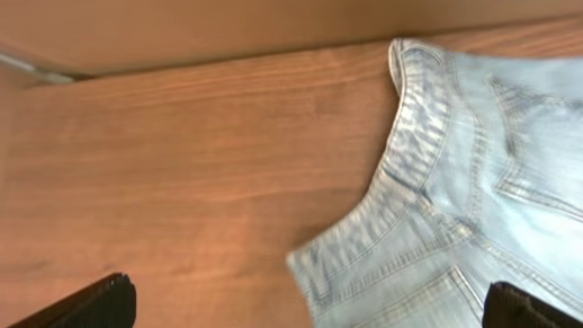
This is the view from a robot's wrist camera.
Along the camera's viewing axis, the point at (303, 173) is forty-one centimetres out.
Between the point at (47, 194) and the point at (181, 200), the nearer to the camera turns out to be the point at (181, 200).
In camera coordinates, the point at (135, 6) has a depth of thirty-six centimetres.
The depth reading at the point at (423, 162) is thirty-seven centimetres.
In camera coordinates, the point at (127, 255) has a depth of forty-six centimetres.
